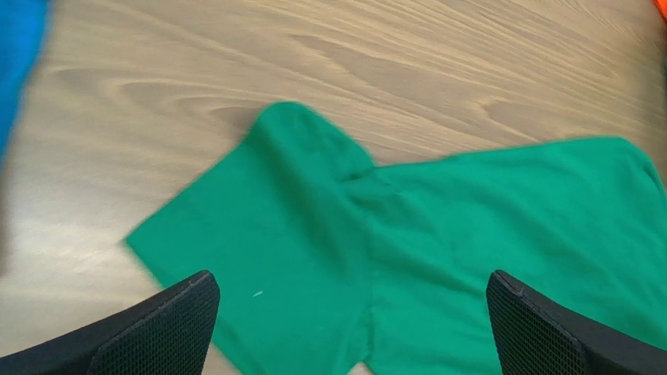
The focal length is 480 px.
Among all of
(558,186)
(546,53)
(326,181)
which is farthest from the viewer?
(546,53)

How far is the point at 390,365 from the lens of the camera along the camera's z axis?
0.349m

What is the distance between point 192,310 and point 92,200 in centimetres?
20.2

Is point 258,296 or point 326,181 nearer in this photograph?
point 258,296

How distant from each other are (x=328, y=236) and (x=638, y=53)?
481mm

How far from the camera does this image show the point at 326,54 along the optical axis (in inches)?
15.15

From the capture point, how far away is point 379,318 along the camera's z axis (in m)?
0.352

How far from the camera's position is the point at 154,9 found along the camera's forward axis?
1.106 ft

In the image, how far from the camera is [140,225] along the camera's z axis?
30.4cm

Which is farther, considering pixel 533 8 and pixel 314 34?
pixel 533 8

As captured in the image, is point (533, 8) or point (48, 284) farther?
point (533, 8)

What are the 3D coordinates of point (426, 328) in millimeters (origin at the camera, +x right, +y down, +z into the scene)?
(74, 112, 368)

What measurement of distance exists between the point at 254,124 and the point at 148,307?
239 mm

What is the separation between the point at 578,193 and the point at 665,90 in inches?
9.65

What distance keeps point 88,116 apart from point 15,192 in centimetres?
6.0

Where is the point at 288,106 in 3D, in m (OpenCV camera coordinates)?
(-0.031, -0.057, 0.349)

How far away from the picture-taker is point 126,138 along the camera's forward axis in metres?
0.313

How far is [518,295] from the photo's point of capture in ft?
0.378

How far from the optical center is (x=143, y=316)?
0.105 meters

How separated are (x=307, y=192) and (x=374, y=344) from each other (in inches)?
4.84

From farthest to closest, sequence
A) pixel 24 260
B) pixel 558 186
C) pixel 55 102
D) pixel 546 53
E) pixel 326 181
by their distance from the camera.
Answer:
pixel 546 53, pixel 558 186, pixel 326 181, pixel 55 102, pixel 24 260

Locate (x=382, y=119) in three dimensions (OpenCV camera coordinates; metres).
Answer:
(0.041, -0.055, 0.394)

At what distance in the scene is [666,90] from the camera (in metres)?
0.577
